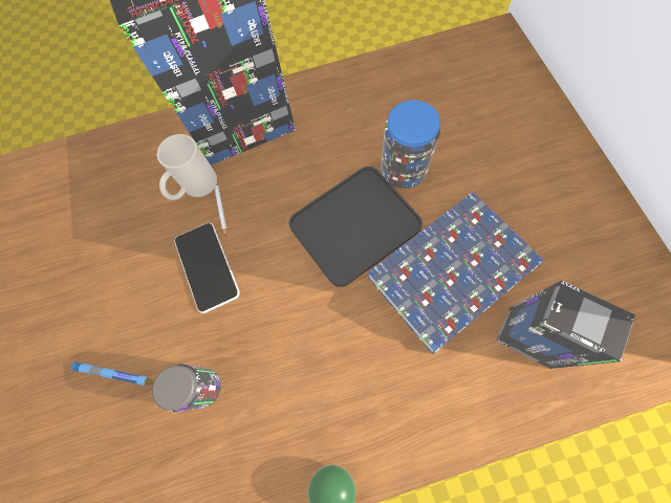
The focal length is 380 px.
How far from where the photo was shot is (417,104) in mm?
607

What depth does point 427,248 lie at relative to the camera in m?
0.645

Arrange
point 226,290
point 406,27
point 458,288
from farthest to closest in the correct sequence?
point 406,27 > point 226,290 > point 458,288

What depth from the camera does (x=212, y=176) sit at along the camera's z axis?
72.2cm

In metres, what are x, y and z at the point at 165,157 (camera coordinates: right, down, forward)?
(-0.305, -0.168, 0.674)

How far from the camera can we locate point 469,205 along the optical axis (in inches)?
26.31

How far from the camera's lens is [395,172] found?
670 mm

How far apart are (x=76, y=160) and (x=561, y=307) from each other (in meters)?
0.911

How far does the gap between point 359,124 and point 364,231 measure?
0.240m

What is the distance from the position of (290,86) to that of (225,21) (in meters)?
0.306

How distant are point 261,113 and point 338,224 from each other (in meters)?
0.249

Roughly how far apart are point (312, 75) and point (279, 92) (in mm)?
191

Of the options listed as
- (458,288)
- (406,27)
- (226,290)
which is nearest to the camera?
(458,288)

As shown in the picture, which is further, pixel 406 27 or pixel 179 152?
pixel 406 27

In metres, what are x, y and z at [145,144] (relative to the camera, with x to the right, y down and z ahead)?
(-0.397, -0.224, 0.786)

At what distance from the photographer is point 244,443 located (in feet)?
1.910

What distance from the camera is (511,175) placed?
0.715 m

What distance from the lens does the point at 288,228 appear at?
0.702 meters

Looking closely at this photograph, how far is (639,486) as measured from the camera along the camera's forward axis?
132.4 cm

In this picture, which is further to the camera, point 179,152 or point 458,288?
point 179,152

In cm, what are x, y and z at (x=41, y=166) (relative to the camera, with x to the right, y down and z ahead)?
(-60.9, -17.7, 78.1)

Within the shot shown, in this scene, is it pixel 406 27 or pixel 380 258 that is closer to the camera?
pixel 380 258

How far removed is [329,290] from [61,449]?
491 mm
